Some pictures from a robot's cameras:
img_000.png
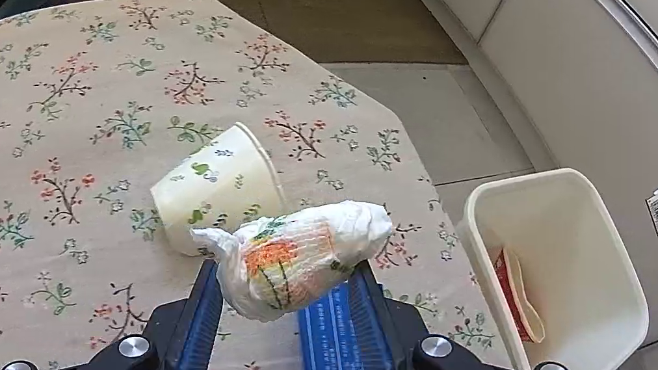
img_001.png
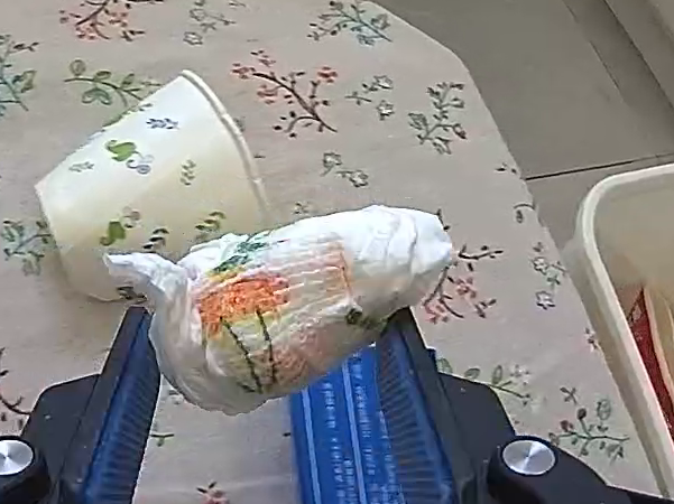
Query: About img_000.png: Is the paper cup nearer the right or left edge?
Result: left
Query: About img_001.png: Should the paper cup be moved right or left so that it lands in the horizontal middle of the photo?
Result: right
